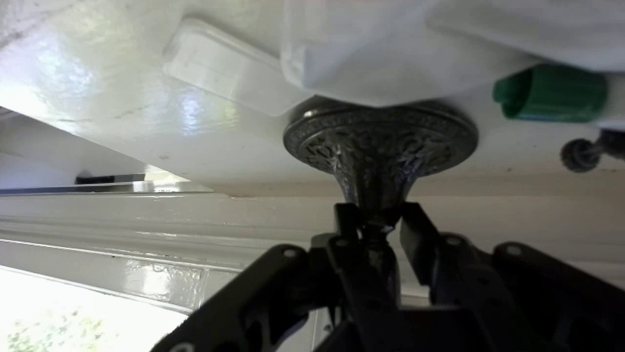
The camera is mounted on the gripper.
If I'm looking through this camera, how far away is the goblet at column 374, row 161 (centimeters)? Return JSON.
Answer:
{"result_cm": 15.4}
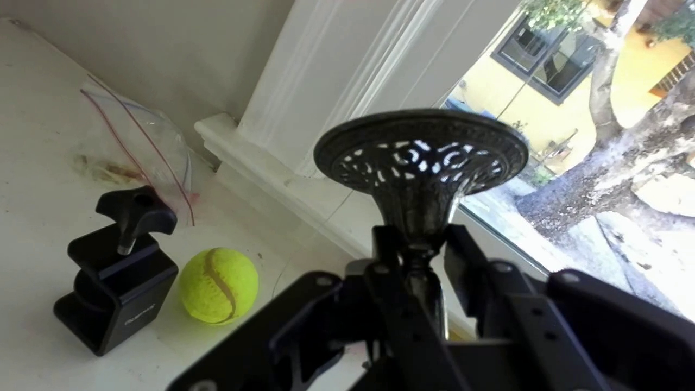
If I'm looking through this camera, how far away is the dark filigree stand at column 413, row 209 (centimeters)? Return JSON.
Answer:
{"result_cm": 15.9}
